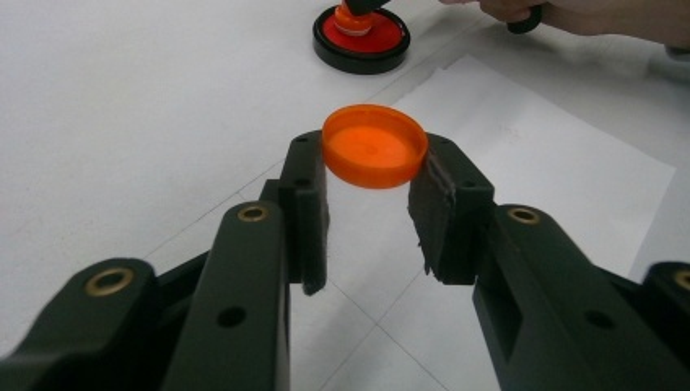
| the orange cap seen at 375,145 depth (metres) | 0.111 |
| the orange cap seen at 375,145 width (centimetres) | 3.2 |
